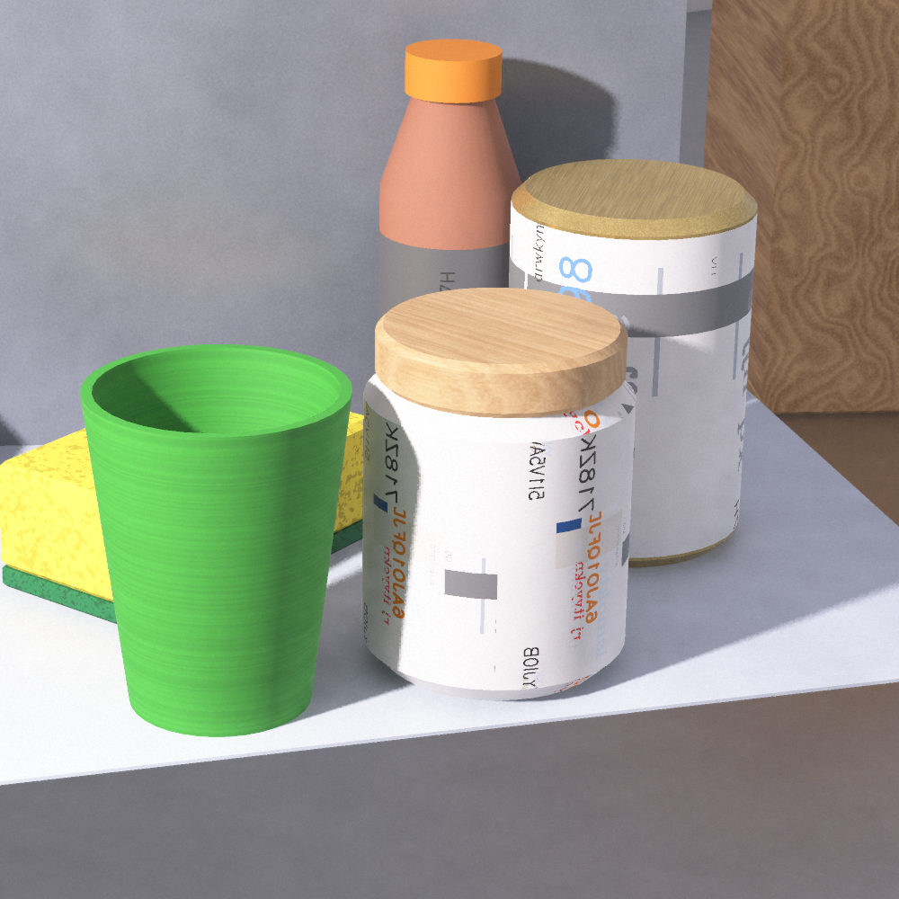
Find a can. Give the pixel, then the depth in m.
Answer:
(673, 316), 0.811 m

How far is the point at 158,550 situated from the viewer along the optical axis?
71.1 cm

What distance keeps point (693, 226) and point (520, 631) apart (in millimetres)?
139

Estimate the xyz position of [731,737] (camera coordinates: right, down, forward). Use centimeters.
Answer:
(25.3, 25.9, 249.2)

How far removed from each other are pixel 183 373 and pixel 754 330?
256.7 cm

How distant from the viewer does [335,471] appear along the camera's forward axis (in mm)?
722

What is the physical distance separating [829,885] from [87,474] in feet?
5.07

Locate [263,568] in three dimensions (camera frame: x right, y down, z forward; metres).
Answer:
(-0.048, 0.031, 0.714)

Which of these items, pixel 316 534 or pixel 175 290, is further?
pixel 175 290

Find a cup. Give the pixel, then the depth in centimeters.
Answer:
(218, 527), 70.4 centimeters

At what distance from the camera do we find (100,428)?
0.71m

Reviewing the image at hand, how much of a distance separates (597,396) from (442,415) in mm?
41

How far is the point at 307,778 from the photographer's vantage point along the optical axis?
2.40 metres

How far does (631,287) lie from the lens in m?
0.81

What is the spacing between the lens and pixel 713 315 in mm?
818

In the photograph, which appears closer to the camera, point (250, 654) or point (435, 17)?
point (250, 654)

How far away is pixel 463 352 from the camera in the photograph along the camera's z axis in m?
0.73

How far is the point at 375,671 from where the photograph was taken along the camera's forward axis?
0.77 m
